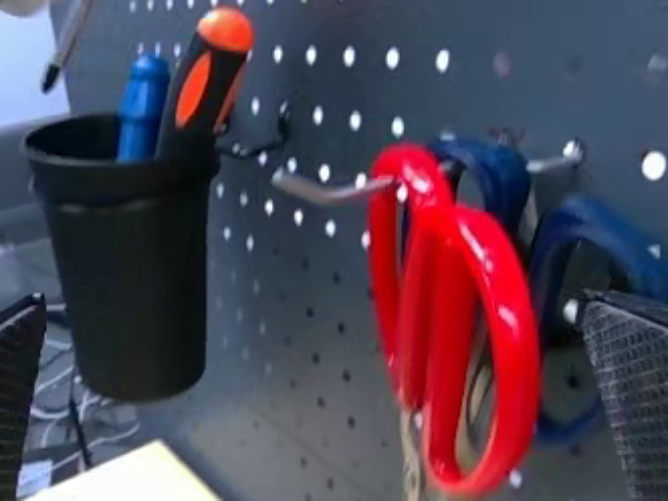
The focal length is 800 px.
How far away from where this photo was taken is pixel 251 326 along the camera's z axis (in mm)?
454

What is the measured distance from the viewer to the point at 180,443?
24.85 inches

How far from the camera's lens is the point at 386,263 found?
0.23m

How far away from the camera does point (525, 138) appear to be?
24.4 centimetres

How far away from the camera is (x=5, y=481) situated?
3.33 inches

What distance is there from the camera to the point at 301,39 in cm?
32.9

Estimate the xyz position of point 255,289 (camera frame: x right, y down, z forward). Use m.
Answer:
(-0.043, 0.021, 0.431)

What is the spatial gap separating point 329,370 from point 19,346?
30.9 centimetres

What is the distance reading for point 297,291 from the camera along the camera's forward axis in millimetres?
391

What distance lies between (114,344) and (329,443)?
138mm

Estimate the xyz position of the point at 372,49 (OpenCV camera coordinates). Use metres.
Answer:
(0.013, -0.073, 0.293)

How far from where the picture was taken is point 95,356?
0.35m

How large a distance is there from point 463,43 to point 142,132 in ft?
0.42

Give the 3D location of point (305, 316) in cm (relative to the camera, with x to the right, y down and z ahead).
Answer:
(-1.5, 3.2, 39.4)

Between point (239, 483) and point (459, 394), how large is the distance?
1.208ft

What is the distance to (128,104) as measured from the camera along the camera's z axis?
0.31 m
